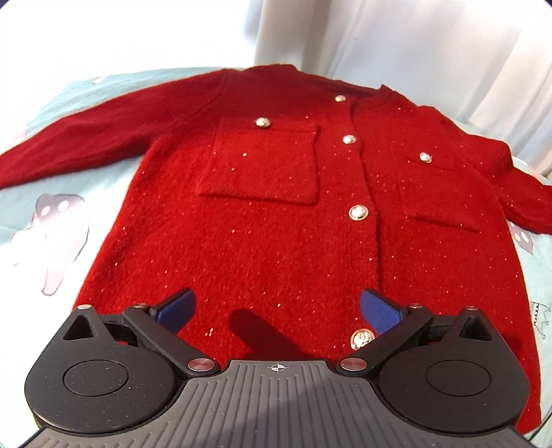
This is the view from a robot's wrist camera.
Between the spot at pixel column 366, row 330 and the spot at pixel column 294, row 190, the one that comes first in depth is the spot at pixel column 366, row 330.
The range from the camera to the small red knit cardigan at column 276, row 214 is 0.224 m.
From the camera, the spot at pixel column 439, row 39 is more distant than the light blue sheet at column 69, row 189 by 0.098 m.
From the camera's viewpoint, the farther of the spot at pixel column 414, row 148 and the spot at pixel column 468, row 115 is the spot at pixel column 468, row 115.
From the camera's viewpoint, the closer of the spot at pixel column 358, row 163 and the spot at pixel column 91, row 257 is the spot at pixel column 91, row 257.
